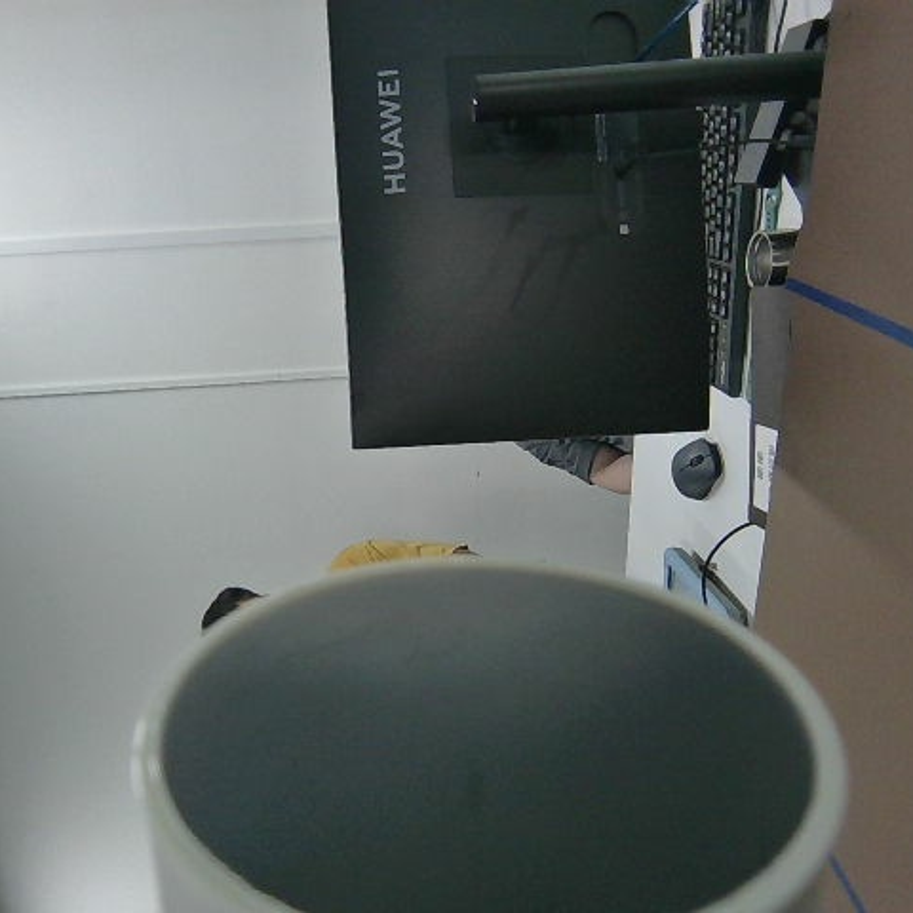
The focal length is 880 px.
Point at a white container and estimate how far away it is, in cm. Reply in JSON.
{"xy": [457, 737], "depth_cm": 14.5}
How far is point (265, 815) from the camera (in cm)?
13.1
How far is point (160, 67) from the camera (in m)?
2.339
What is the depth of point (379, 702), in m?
0.143
